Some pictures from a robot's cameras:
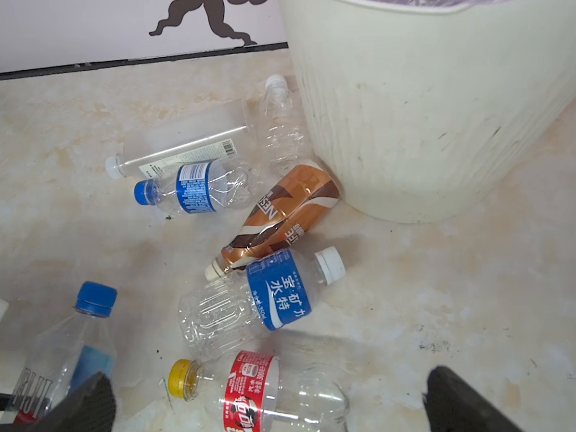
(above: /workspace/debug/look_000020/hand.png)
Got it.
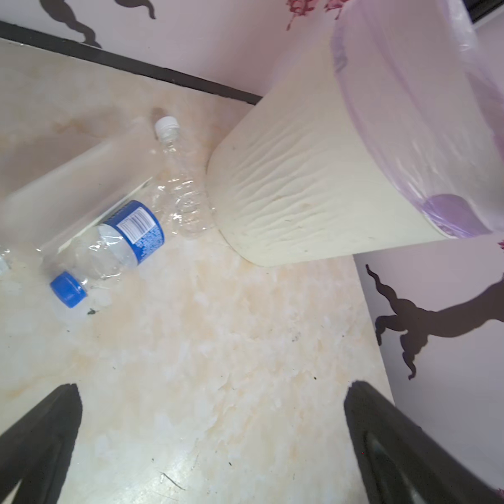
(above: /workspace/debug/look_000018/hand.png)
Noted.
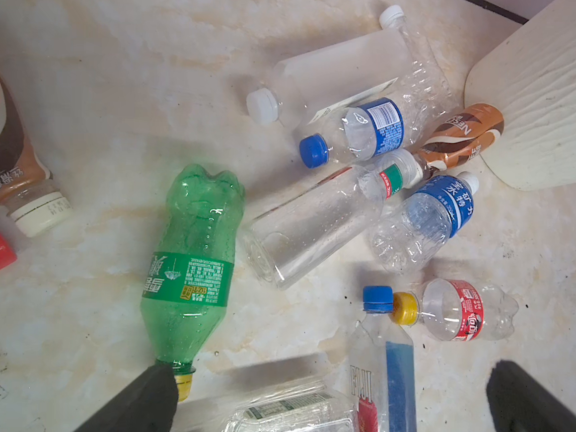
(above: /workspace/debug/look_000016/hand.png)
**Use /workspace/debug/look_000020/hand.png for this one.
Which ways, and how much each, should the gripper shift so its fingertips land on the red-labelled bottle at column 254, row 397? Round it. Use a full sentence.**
In the end effector's own frame, reaching the red-labelled bottle at column 254, row 397 takes a move of 1 cm left, 16 cm down and 10 cm forward.

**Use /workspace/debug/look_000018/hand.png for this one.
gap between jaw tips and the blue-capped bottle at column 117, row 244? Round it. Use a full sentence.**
Measured from the fingertips, the blue-capped bottle at column 117, row 244 is 21 cm away.

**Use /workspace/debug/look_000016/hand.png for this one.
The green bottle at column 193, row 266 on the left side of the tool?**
yes

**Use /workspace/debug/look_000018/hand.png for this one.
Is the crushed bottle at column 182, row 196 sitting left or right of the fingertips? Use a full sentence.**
Horizontally, the crushed bottle at column 182, row 196 is offset from the gripper to the left.

